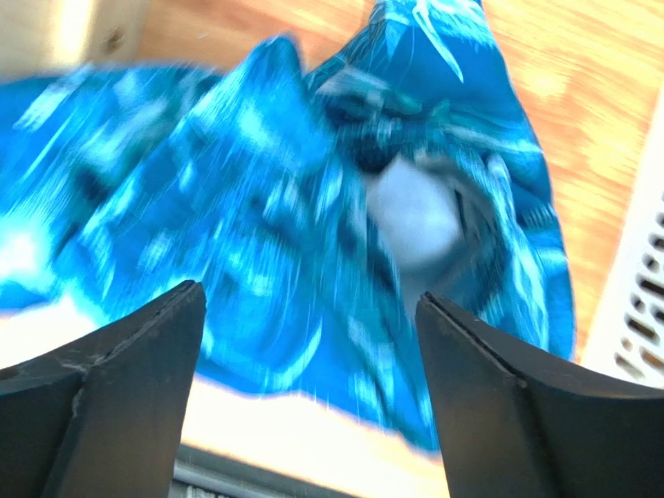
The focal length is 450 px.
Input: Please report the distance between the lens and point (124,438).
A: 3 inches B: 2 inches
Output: A
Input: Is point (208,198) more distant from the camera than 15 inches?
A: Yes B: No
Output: B
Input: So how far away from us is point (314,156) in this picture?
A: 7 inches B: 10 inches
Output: A
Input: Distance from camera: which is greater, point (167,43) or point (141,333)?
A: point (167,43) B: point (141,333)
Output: A
